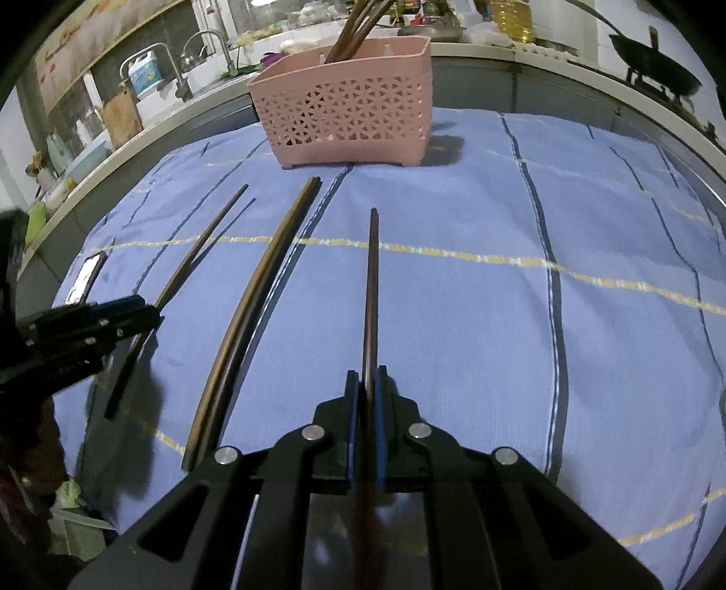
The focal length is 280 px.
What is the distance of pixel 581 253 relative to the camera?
0.143 metres

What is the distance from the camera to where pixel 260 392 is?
5.29 inches

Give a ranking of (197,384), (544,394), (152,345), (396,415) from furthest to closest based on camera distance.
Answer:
1. (152,345)
2. (197,384)
3. (544,394)
4. (396,415)

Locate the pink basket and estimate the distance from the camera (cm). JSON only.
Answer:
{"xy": [345, 118], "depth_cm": 19.7}

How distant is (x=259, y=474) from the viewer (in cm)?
6.1

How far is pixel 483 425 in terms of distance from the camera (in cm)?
10.7

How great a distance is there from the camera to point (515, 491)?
0.048 metres

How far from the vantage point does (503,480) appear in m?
0.052

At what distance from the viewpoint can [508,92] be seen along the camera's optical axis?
1.863ft

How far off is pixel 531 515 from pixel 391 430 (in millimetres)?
47

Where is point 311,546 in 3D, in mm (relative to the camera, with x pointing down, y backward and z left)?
(106, -90, 24)

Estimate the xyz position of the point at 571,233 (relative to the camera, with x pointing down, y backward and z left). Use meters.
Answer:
(-0.055, -0.153, -0.146)

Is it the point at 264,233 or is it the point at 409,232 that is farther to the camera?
the point at 264,233

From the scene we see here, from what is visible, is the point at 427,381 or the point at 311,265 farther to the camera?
the point at 311,265

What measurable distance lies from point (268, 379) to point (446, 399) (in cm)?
8.9

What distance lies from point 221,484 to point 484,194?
0.734ft

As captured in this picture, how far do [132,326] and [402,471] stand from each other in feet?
0.610

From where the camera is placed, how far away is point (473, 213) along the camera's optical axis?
175mm

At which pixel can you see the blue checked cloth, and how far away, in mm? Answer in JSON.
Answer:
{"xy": [477, 318], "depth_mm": 135}
